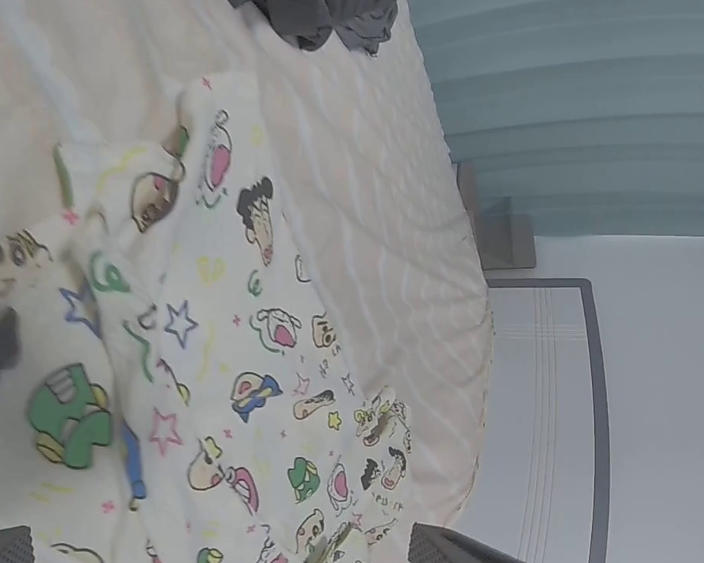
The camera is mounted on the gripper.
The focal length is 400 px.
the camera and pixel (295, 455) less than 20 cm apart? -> no
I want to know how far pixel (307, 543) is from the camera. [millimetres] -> Roughly 323 mm from the viewpoint.
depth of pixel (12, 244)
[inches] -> Looks like 5 in.
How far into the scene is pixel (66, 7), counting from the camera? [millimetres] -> I'd say 153 mm.
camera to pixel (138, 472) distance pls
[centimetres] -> Roughly 15 cm from the viewpoint.
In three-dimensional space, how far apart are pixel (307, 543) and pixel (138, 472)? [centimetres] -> About 24 cm apart.
